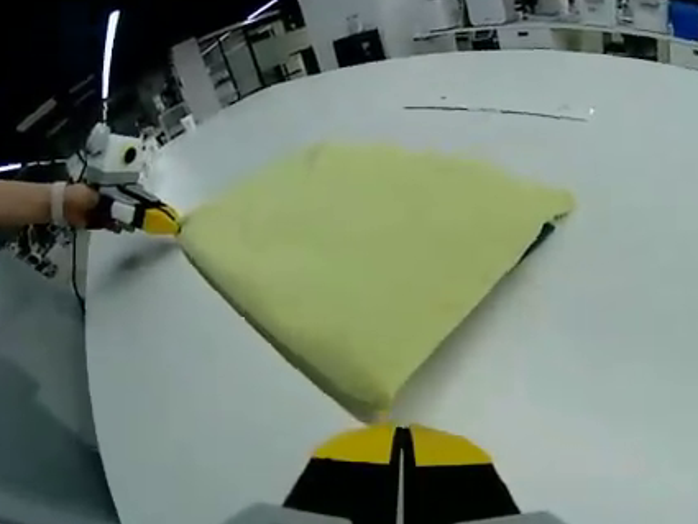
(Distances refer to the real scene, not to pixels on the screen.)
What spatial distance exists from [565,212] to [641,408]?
0.484ft

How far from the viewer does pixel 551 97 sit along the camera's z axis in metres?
0.40

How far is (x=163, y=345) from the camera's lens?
243 millimetres

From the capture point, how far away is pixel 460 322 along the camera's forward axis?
161 mm

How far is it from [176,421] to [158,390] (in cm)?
3.8

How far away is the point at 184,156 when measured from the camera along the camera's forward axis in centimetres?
89.9

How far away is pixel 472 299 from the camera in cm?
16.8

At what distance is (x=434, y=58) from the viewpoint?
941mm

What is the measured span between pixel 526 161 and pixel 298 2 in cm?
359.0

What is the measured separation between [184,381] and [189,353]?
0.03 metres

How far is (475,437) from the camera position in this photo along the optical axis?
0.12 m

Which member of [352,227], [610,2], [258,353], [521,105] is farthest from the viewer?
[610,2]

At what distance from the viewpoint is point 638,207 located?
0.18 meters

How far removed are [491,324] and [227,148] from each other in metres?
0.73

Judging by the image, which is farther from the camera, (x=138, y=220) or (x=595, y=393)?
(x=138, y=220)

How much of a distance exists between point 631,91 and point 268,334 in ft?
2.01

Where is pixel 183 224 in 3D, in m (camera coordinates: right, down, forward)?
(-0.217, -0.048, 0.412)

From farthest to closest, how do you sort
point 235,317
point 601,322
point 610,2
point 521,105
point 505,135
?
point 610,2 > point 521,105 > point 505,135 > point 235,317 > point 601,322

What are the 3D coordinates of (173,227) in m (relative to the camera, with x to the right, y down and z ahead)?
(-0.213, -0.041, 0.377)

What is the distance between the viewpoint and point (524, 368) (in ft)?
0.45

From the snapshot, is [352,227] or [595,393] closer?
[595,393]

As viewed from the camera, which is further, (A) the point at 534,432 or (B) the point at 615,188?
(B) the point at 615,188

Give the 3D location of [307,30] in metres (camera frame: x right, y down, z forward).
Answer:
(-0.490, -2.298, 2.890)
